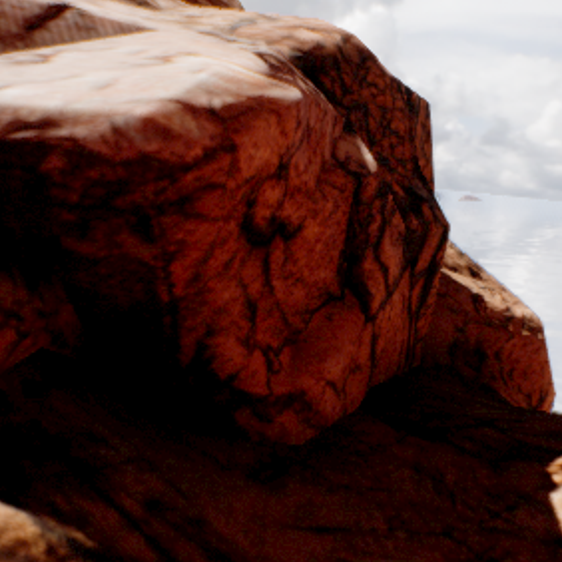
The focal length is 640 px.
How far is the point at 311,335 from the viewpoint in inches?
439

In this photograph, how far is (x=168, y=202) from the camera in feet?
26.5

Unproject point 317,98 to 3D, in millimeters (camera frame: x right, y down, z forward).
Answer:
(721, -3373, 11797)

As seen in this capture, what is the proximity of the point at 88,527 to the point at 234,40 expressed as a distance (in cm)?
1021

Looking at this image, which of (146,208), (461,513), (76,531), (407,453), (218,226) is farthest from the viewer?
(407,453)

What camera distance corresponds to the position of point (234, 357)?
31.3ft

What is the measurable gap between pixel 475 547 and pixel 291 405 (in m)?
3.45

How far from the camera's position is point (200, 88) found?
8655mm

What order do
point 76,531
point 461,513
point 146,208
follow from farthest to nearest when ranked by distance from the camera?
point 461,513, point 146,208, point 76,531

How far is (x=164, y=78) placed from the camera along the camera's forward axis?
8.85 meters

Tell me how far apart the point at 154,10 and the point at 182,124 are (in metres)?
9.13

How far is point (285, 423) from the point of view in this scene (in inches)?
397

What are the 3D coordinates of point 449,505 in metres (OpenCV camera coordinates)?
(2.62, 3.45, 9.61)

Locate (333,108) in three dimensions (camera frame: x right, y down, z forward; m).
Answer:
(1.14, -3.60, 13.27)

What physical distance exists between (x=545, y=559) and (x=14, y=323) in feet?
24.9

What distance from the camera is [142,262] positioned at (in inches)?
328

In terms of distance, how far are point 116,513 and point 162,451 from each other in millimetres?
1969

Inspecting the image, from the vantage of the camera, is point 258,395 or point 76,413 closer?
point 76,413

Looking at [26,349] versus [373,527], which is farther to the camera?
[373,527]

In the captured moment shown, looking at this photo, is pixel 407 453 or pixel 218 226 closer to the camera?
pixel 218 226

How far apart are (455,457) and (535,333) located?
1212 cm

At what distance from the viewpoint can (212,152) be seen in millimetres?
8083

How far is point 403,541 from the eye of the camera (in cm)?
858
